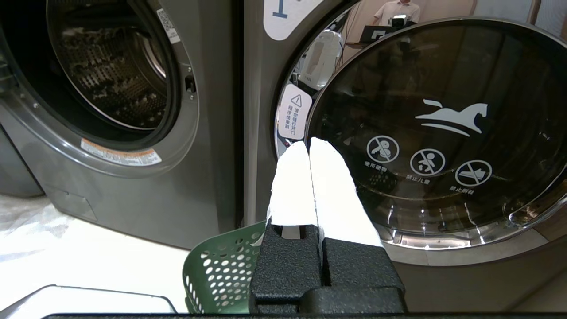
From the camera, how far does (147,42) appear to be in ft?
3.587

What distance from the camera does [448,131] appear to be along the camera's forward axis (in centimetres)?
44.7

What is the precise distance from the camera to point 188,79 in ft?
1.969

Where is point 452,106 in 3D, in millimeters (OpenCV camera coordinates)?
(247, -79, 426)

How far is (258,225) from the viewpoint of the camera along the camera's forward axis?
66.5 cm

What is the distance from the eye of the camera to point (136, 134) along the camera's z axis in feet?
2.589

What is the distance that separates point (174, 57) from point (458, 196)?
0.600m

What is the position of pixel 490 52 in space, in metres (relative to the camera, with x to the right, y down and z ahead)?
(0.263, -0.139, 0.370)

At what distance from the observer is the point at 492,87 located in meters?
0.397

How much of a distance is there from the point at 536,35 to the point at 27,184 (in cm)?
137.2

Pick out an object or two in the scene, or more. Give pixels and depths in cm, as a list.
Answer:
- basket (222, 261): 66.9 cm

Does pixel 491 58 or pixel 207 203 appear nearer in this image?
pixel 491 58

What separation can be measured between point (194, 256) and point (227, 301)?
24.6 centimetres

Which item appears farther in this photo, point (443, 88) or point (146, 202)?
point (146, 202)

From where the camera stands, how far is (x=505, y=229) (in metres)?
0.516

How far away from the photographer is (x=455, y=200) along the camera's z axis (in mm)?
514

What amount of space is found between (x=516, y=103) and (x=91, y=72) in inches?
44.06

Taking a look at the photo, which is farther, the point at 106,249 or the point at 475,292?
the point at 106,249
